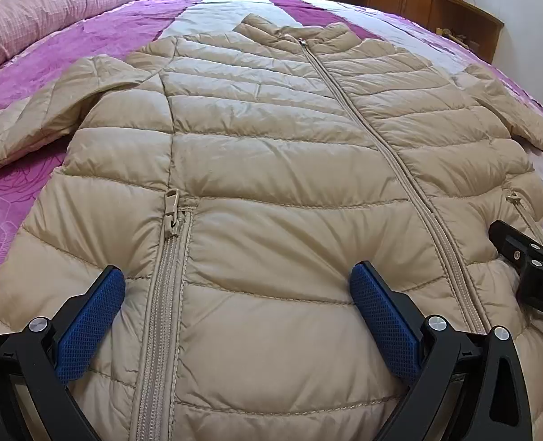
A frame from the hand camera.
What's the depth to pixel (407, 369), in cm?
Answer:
Estimated at 6.4cm.
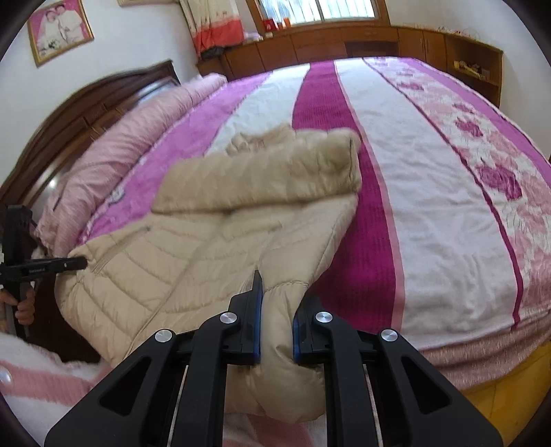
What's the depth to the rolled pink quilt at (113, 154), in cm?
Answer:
Estimated at 71.0cm.
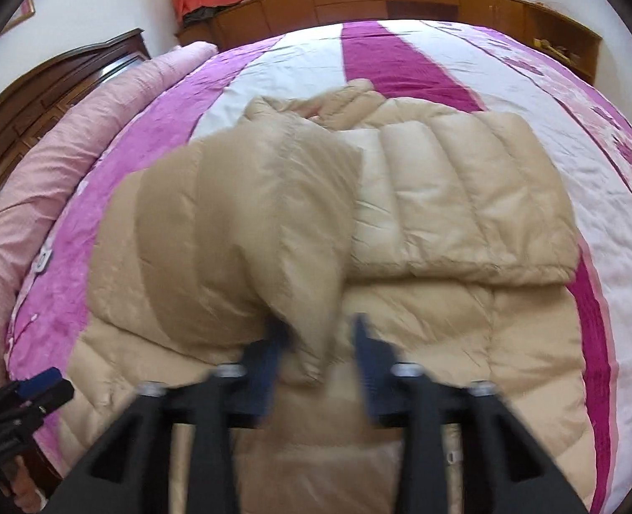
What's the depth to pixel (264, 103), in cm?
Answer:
Estimated at 29.0cm.
